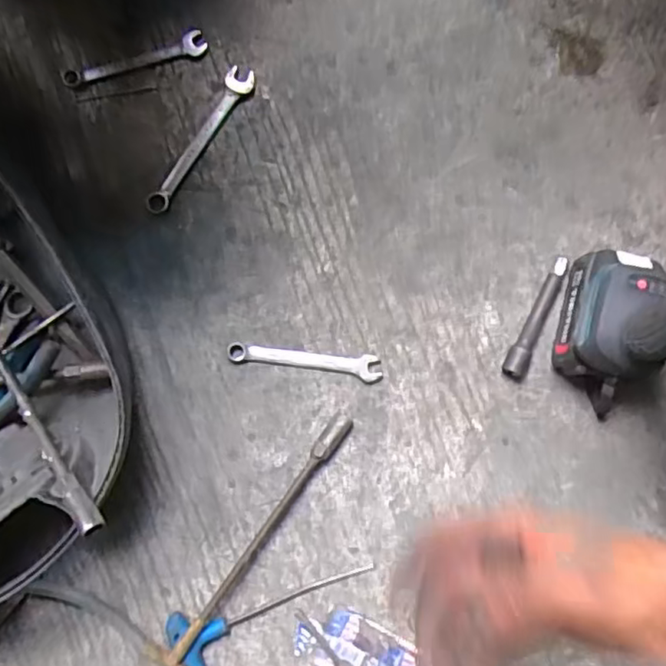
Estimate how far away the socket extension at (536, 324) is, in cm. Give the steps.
Opposite edges: (560, 255), (511, 378)
True size parallel to the image plane: about 12.8 cm
Apparent size = sqrt((560 - 511)^2 + (378 - 255)^2) = 132 px
Focal length: about 600 px
Depth = focal length * true size / apparent size = 600 * 12.8 / 132 = 58.2 cm
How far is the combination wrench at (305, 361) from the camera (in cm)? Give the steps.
Opposite edges: (228, 358), (382, 372)
True size parallel to the image plane: about 15.2 cm
Apparent size = sqrt((382 - 228)^2 + (372 - 358)^2) = 155 px
Depth = focal length * true size / apparent size = 600 * 15.2 / 155 = 58.8 cm
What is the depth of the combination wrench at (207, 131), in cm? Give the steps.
Opposite edges: (248, 70), (156, 214)
True size parallel to the image plane: about 17.2 cm
Apparent size = sqrt((248 - 156)^2 + (214 - 70)^2) = 171 px
Depth = focal length * true size / apparent size = 600 * 17.2 / 171 = 60.4 cm
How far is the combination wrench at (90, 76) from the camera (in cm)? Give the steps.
Opposite edges: (65, 86), (206, 40)
True size parallel to the image plane: about 15.1 cm
Apparent size = sqrt((206 - 65)^2 + (86 - 40)^2) = 148 px
Depth = focal length * true size / apparent size = 600 * 15.1 / 148 = 61.2 cm
